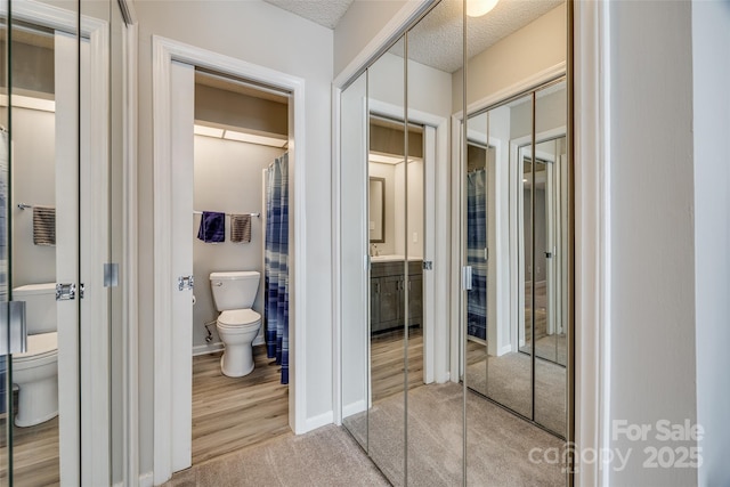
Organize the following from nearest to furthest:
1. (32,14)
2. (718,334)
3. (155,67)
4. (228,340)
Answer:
(718,334), (32,14), (155,67), (228,340)

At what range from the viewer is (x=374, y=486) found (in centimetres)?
152

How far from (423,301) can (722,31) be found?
1.27 m

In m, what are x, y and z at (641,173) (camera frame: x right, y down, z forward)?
(0.63, -0.16, 0.69)

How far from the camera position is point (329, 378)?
6.81 ft

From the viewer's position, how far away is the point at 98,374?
1.19 m

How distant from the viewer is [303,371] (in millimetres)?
1964

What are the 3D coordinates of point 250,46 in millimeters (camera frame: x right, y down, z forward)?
(-689, -1185, 1821)

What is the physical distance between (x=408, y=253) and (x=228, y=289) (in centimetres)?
230

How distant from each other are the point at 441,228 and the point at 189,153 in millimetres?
1440

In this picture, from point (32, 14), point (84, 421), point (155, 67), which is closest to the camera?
point (32, 14)

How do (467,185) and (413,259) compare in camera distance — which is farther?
(413,259)

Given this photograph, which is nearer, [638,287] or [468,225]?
[638,287]

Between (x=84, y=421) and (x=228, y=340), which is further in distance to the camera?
(x=228, y=340)

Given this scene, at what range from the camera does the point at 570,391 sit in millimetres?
861

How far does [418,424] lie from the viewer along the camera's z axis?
60.1 inches

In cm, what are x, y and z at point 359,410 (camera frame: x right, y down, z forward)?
(-3, 106, 193)

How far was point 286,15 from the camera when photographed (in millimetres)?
1917

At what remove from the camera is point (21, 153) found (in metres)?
0.78

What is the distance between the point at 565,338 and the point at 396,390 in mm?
1067

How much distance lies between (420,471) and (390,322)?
0.72m

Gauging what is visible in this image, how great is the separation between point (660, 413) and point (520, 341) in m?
0.46

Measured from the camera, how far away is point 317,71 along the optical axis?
203cm
